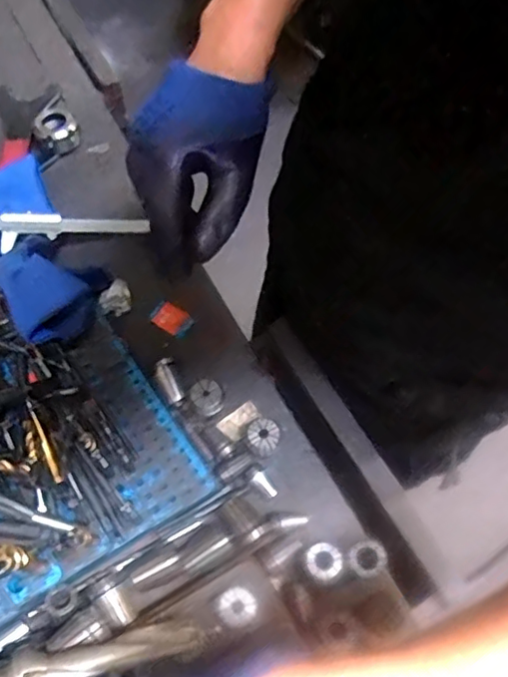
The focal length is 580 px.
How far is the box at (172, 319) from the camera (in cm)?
57.2
